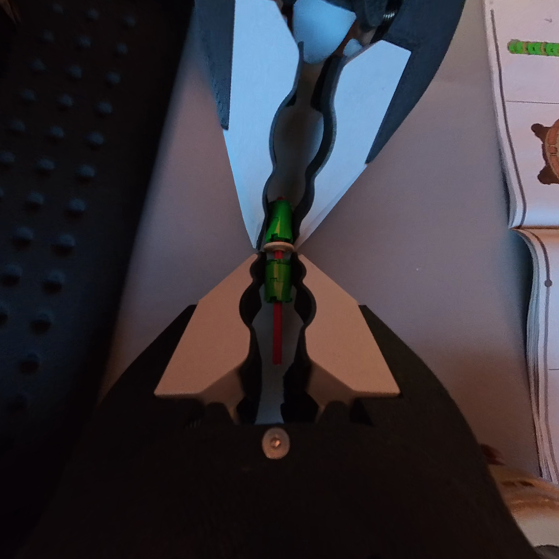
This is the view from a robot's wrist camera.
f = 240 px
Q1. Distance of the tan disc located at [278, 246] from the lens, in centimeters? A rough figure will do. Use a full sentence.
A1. The tan disc located at [278, 246] lies at roughly 13 centimeters from the camera.

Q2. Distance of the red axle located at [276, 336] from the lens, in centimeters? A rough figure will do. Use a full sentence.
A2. The red axle located at [276, 336] lies at roughly 12 centimeters from the camera.

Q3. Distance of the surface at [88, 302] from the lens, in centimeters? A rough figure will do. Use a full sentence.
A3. The surface at [88, 302] lies at roughly 14 centimeters from the camera.

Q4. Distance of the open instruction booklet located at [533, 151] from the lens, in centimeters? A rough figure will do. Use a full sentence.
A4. The open instruction booklet located at [533, 151] lies at roughly 17 centimeters from the camera.

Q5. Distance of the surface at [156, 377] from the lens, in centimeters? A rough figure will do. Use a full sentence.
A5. The surface at [156, 377] lies at roughly 7 centimeters from the camera.

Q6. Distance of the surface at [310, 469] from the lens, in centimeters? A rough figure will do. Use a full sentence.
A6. The surface at [310, 469] lies at roughly 5 centimeters from the camera.

